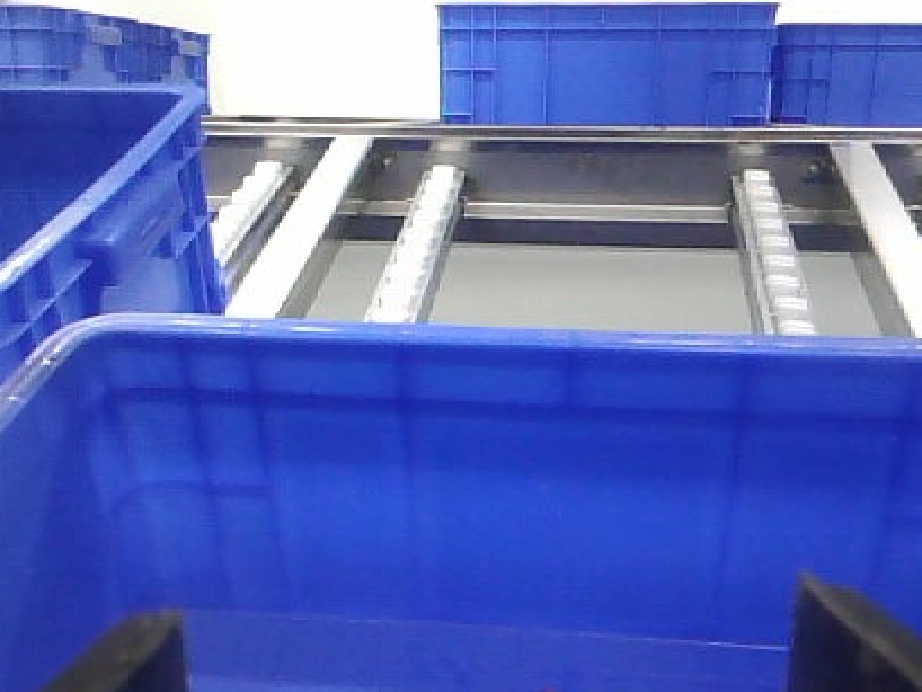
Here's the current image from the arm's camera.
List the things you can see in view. Several blue plastic crates, a metal rack with rails and roller tracks, and two dark gripper fingers are in view.
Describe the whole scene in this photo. The camera looks into a blue plastic crate, with dark gripper fingers blurred at the bottom corners. Behind it is a metal rack with sloping rails and roller tracks, and more blue crates stand to the left and along the back. The background at the top is bright white.
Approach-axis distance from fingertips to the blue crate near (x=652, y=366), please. 30.7 cm
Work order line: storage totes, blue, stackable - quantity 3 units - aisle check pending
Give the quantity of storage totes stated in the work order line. The work order line states a quantity of 3 units.
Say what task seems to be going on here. The gripper seems to be reaching into a blue crate, perhaps to pick up or place something, though no item is clearly being held.
